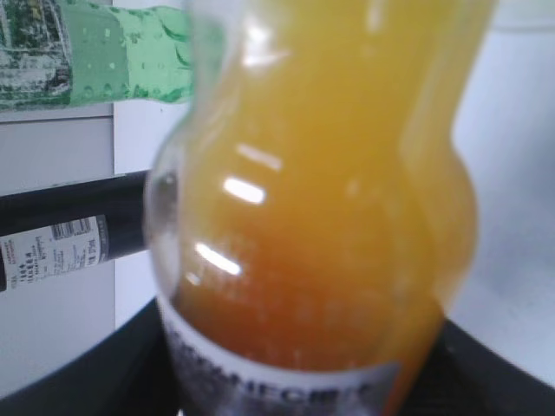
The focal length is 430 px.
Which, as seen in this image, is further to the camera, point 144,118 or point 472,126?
point 144,118

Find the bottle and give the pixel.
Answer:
(320, 191)

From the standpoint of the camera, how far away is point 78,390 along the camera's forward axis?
67 millimetres

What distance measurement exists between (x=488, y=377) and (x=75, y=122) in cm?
42.6

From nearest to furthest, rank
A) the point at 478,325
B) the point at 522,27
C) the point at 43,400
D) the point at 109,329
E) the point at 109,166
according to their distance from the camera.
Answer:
the point at 43,400, the point at 522,27, the point at 478,325, the point at 109,166, the point at 109,329

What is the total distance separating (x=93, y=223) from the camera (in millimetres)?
274

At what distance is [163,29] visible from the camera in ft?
0.822

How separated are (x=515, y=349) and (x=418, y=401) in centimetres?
10.0

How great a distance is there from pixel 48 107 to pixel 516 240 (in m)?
0.228

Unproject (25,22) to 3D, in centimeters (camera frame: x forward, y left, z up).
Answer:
(20.0, 11.7, 8.0)

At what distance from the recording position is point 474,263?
171 millimetres

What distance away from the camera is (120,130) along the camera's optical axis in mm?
426

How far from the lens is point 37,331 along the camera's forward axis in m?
0.498

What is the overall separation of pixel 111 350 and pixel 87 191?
0.738ft

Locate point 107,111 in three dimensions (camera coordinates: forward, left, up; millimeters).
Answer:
(430, 171, 82)

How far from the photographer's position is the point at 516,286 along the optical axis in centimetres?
16.0

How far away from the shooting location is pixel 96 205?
0.915 ft
